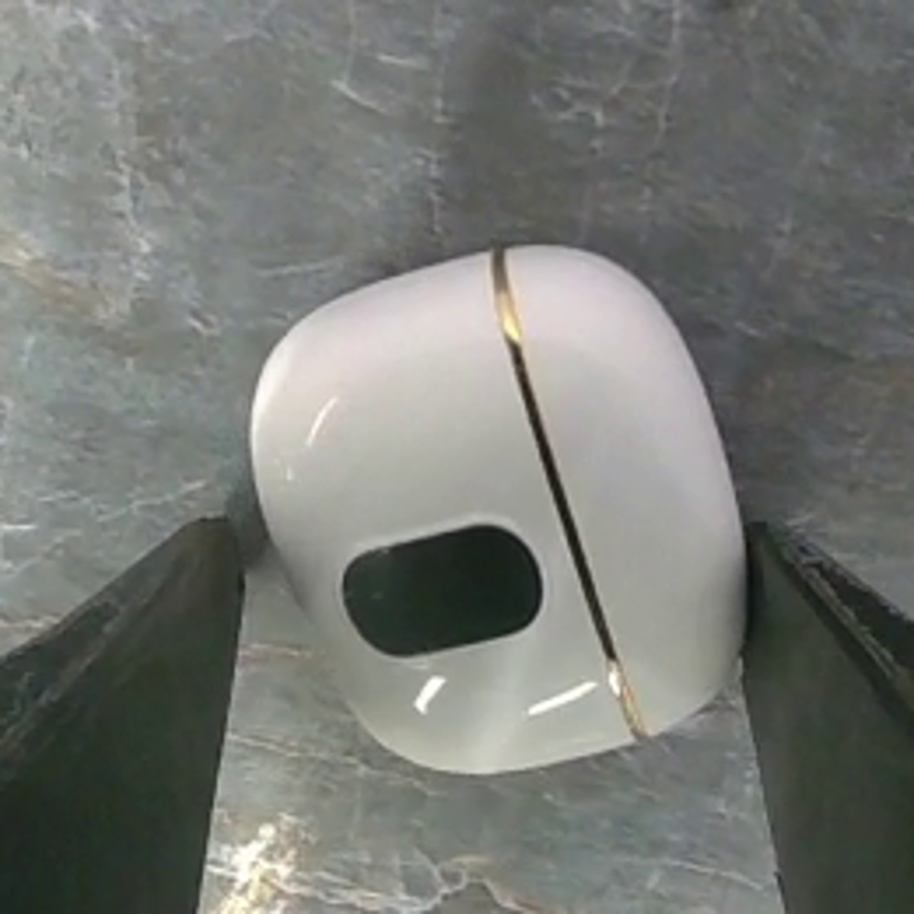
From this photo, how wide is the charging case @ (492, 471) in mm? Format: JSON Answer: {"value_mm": 45}
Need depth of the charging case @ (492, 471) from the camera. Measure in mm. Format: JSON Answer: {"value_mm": 129}
